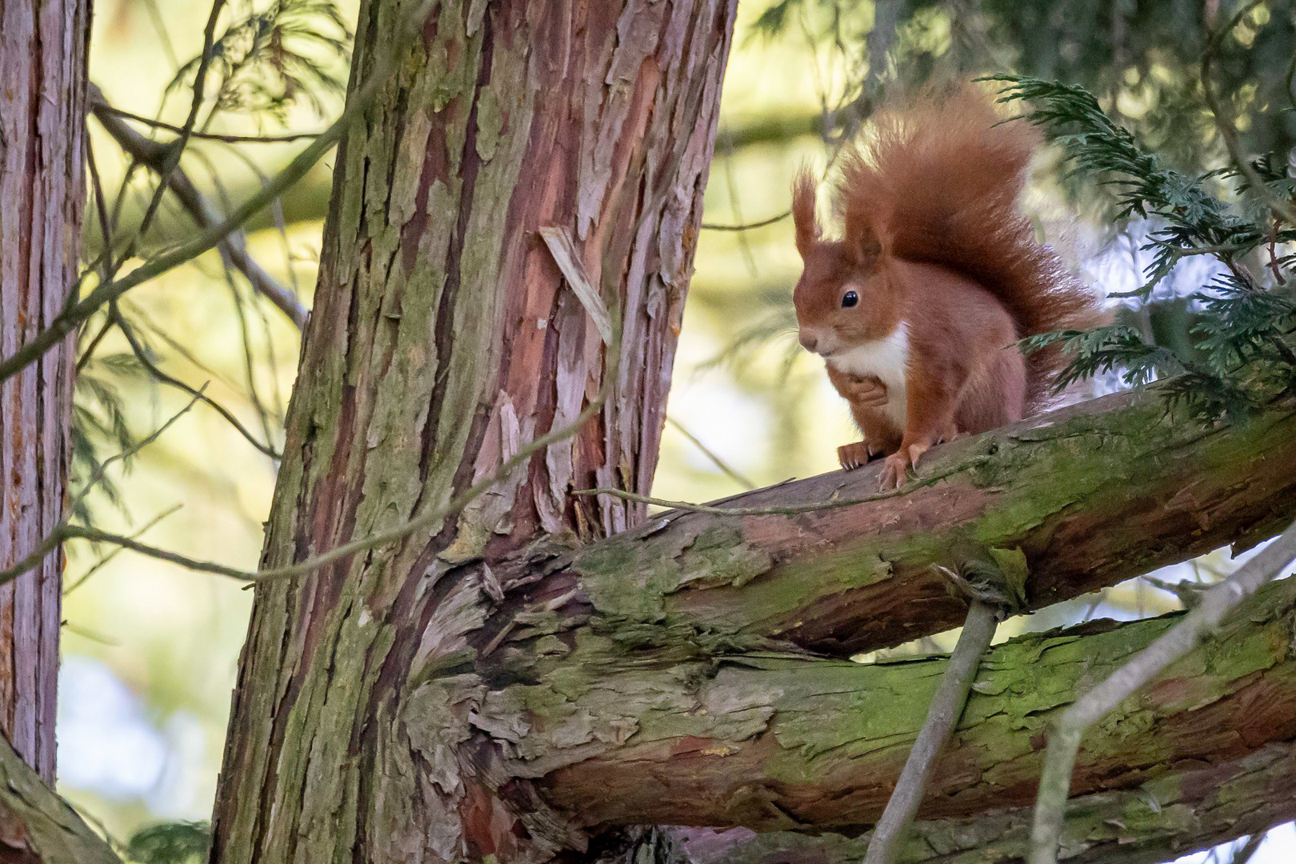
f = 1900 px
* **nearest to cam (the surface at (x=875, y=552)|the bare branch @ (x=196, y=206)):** the surface at (x=875, y=552)
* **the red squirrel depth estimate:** 96.4cm
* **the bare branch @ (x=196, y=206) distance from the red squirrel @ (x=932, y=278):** 41.5cm
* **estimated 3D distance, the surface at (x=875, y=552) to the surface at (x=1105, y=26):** 41.0cm
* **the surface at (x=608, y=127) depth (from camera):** 88.6cm
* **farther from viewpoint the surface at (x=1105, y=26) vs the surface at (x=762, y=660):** the surface at (x=1105, y=26)
